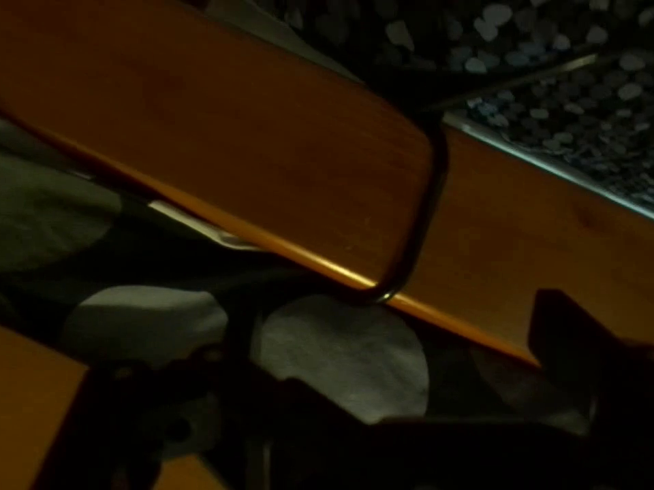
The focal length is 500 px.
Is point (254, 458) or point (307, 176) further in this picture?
point (307, 176)

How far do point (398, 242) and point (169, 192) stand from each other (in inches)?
4.33

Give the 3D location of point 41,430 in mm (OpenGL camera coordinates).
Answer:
(-115, -75, -196)

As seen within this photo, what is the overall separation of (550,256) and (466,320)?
0.054 meters

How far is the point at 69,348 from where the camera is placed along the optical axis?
21.9cm

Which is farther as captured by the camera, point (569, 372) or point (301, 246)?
point (301, 246)

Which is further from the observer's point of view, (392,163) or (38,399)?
(392,163)

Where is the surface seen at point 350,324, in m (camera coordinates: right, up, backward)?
(0.011, -0.037, -0.236)

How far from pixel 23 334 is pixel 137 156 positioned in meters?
0.094

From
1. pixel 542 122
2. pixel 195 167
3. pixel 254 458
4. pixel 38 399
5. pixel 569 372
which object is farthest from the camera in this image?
pixel 542 122

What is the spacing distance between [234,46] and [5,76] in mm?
108

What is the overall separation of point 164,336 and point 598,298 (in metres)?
0.206

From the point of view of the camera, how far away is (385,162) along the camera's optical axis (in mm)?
246

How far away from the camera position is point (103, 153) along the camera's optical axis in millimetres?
226

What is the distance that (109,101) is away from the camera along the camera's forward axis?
231mm

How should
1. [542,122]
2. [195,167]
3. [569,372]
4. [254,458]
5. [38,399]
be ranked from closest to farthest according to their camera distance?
1. [254,458]
2. [569,372]
3. [38,399]
4. [195,167]
5. [542,122]

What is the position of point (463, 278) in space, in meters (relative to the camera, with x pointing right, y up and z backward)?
(0.064, -0.016, -0.240)

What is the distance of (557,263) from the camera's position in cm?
24.9

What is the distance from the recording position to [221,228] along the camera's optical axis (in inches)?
9.27

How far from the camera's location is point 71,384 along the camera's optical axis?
0.203 metres

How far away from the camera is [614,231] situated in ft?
0.841

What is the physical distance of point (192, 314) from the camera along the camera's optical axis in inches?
8.83
